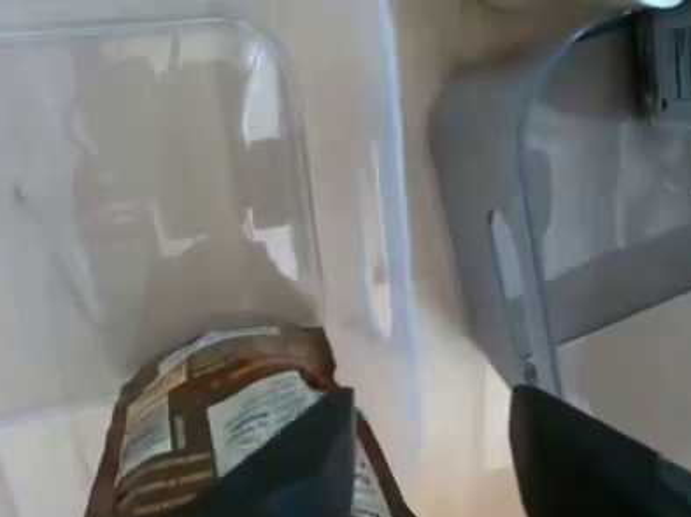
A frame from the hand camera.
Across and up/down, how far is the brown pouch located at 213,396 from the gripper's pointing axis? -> It's 5.8 cm to the left and 2.4 cm down.
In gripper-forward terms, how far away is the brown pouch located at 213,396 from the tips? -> 4.9 cm forward.
